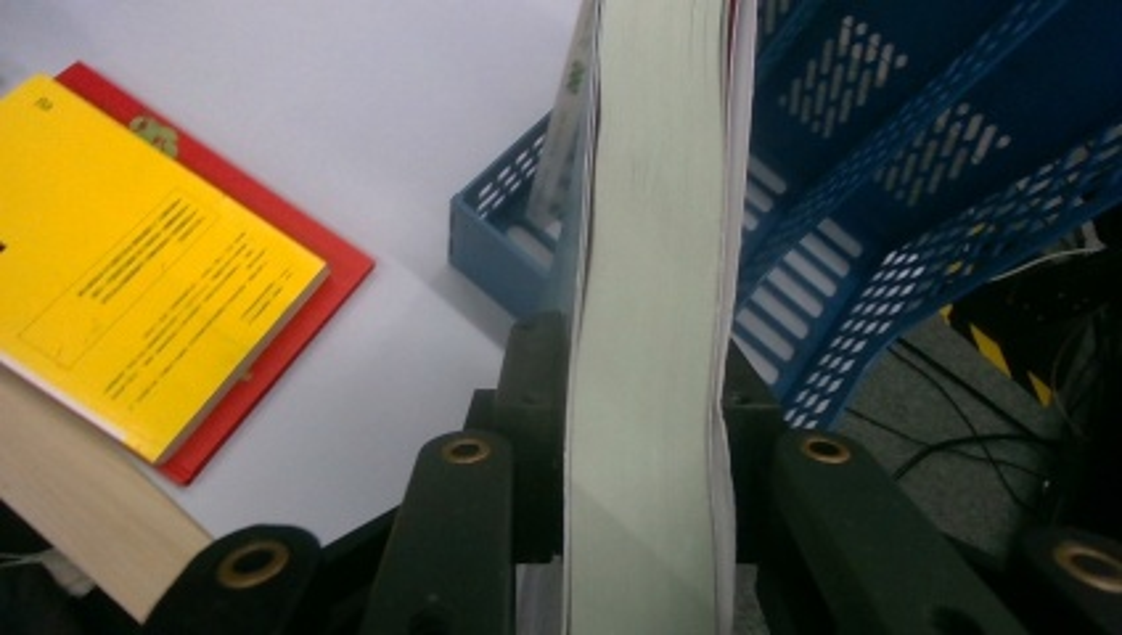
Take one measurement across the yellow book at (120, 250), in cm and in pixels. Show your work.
Actual span ≈ 14.6 cm
Edge pixels: (34, 379), (179, 164)
Apparent span = √((179 − 34)² + (379 − 164)²) = 259 px
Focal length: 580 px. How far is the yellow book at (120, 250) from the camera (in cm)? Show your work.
Distance from the camera = focal length × actual span / apparent span = 580 × 14.6 / 259 = 32.7 cm
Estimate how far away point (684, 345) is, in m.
0.08
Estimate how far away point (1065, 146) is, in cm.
32.8
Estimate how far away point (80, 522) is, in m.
0.33
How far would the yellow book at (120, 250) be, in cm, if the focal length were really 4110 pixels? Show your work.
Distance from the camera = focal length × actual span / apparent span = 4110 × 14.6 / 259 = 231.7 cm
